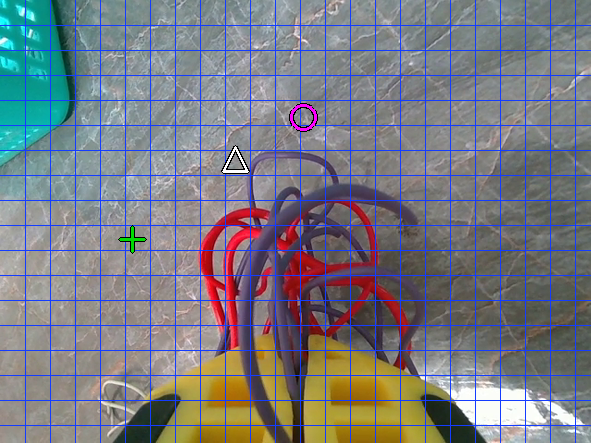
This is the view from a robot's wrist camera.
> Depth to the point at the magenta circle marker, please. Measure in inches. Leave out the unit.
5.0
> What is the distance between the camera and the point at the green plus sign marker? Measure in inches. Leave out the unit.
7.3
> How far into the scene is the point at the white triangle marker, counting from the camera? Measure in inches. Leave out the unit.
5.7
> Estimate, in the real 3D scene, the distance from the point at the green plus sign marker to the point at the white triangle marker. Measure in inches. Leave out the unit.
3.2
